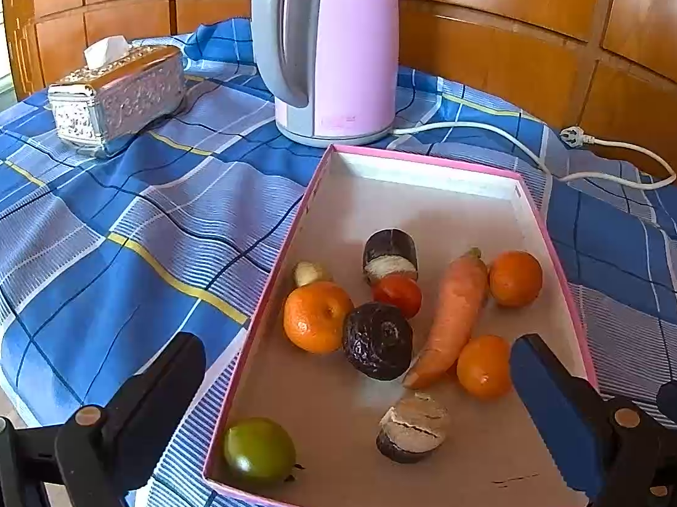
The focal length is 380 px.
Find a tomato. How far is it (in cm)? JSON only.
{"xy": [395, 290], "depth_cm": 22.0}
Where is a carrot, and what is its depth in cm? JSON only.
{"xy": [464, 279], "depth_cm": 22.6}
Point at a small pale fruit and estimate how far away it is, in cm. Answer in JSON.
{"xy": [306, 270], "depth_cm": 22.9}
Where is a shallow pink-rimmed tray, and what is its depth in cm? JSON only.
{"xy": [494, 473], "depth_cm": 15.3}
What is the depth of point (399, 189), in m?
0.346
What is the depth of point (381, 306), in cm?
19.6
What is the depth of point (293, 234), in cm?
25.3
